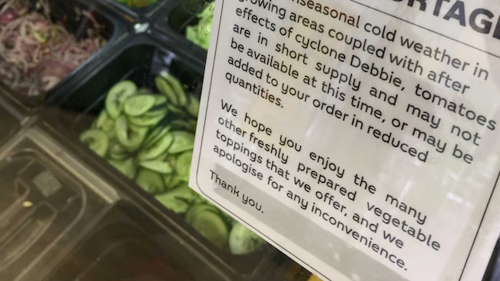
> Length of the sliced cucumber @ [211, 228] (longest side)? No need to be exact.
4cm
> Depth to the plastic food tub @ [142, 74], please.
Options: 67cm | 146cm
67cm
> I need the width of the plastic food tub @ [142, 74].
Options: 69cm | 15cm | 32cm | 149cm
15cm
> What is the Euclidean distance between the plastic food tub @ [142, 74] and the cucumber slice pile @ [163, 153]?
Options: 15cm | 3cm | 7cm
15cm
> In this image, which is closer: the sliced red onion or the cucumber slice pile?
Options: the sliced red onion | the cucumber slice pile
the cucumber slice pile
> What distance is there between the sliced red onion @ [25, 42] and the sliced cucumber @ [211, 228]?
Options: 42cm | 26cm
42cm
